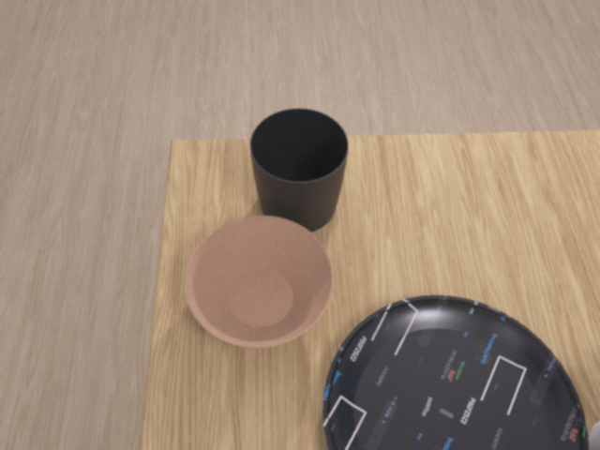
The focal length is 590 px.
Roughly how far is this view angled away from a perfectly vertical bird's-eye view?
About 34 deg.

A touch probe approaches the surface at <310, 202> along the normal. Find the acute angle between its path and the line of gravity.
About 87 deg.

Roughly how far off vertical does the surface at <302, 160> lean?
About 5 deg.

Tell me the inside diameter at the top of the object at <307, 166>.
About 10.4 cm.

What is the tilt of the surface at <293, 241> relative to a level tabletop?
About 51 deg.

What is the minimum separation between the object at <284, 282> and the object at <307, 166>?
About 0.9 cm.

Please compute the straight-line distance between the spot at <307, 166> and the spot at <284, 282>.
About 16.1 cm.

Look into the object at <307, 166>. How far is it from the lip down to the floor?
About 10.4 cm.

